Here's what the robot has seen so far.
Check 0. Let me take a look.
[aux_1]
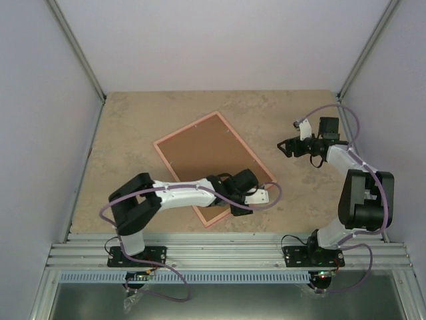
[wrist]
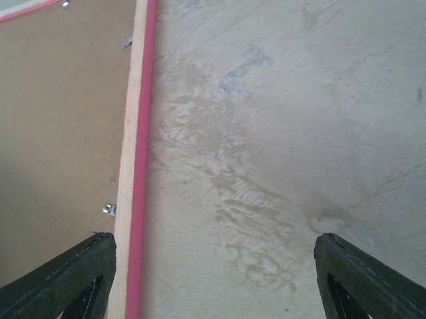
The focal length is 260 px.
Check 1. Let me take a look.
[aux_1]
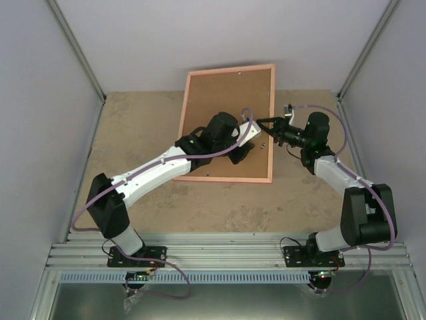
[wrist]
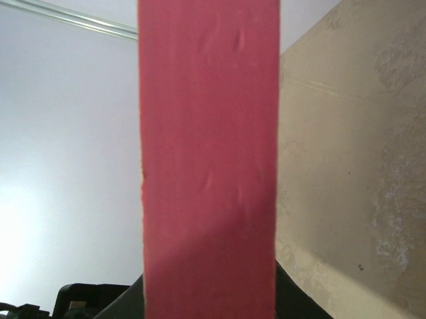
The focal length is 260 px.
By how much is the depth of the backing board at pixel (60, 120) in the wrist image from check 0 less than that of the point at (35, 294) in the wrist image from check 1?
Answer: 41.3 cm
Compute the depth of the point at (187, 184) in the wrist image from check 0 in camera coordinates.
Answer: 21.7 cm
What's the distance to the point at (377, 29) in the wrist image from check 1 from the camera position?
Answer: 39.0 cm
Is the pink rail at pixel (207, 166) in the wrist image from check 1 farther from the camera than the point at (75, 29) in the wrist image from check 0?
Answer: nope
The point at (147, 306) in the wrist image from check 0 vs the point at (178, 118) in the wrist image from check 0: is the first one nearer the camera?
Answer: yep
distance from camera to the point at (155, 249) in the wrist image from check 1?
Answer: 4.9 cm
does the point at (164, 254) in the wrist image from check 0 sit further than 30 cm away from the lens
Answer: nope
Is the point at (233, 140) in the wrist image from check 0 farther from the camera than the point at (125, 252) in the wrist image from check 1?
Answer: nope
